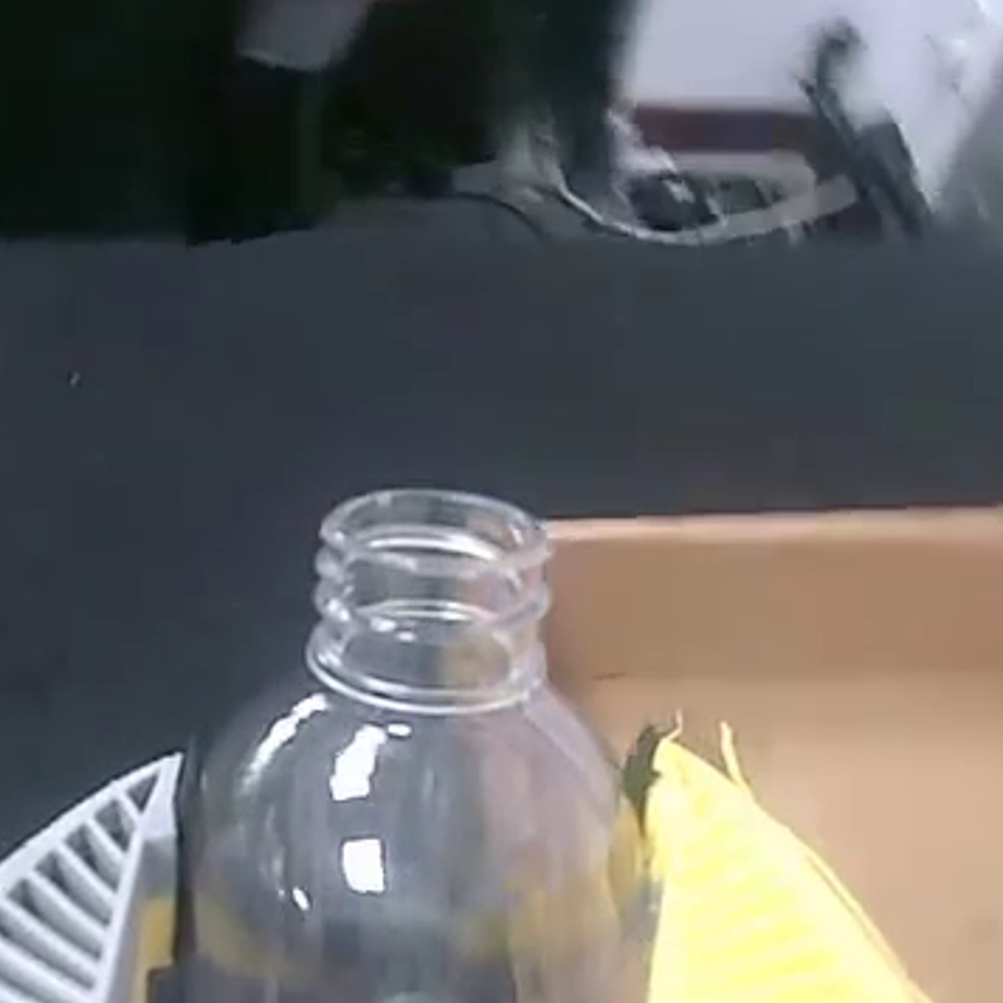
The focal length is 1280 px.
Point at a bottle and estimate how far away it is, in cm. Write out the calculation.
Location: (407, 908)
Opposite edges: (190, 896), (624, 891)
Apparent span = √((624 − 190)² + (896 − 891)²) = 434 px
Physical span ≈ 3.9 cm
Depth = focal length × physical span / apparent span = 1280 × 3.9 / 434 = 11.5 cm
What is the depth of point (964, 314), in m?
0.435
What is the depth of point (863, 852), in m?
0.296
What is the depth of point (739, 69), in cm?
158.6
